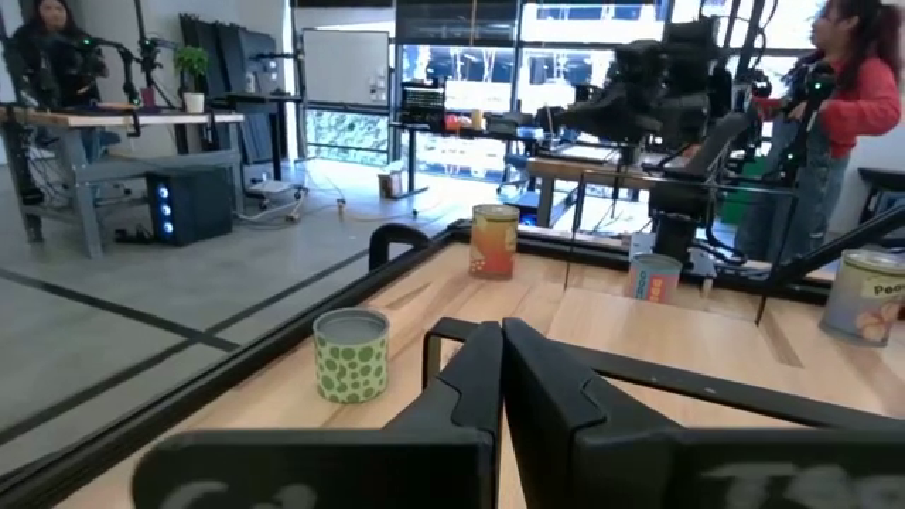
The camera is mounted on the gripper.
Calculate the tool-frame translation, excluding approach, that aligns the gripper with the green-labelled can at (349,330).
10.2 cm to the left and 13.5 cm down.
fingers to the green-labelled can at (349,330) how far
30.2 cm.
